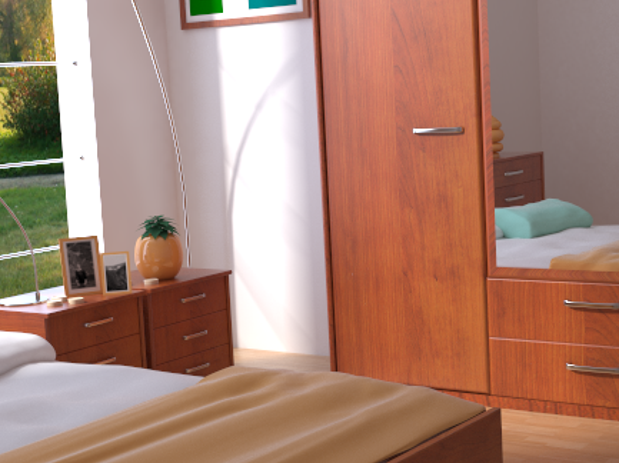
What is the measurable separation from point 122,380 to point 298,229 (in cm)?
175

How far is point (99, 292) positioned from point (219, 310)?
1.74 feet

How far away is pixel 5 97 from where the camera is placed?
6.68 meters

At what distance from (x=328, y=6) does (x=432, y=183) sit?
71cm

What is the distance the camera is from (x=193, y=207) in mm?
5344

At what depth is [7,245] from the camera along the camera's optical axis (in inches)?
265

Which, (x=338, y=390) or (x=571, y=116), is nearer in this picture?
(x=338, y=390)

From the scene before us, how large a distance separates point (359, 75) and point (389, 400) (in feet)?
5.29

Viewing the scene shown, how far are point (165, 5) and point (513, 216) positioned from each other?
202cm

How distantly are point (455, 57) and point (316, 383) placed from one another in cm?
139

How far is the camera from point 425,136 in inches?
163

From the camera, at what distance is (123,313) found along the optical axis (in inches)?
162

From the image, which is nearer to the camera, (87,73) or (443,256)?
(443,256)

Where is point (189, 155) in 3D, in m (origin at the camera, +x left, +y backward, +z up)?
(0.50, -5.32, 0.32)

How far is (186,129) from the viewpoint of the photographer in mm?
5313

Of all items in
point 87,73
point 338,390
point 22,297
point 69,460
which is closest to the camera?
point 69,460

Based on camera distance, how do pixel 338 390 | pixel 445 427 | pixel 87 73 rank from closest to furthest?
pixel 445 427, pixel 338 390, pixel 87 73

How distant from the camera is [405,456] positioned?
262 centimetres

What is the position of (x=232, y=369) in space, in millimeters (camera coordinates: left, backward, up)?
(203, -3328, -362)

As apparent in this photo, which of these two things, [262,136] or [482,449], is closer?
[482,449]

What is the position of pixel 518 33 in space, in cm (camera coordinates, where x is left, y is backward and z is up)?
(-64, -391, 61)

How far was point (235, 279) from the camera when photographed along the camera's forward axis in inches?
207

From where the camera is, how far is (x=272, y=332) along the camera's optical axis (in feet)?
17.0
